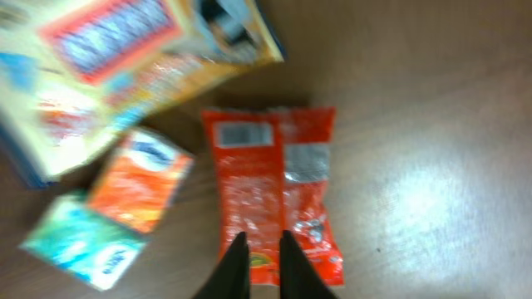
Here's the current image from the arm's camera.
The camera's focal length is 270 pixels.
The teal pack at pixel (91, 247) sits 22cm from the camera.
Physically, the teal pack at pixel (91, 247) is about 8cm in length.
The teal pack at pixel (91, 247) is roughly 5cm across.
Along the camera's viewing axis, the orange pack at pixel (146, 170) is 22cm out.
Edge to edge, the orange pack at pixel (146, 170) spans 6cm.
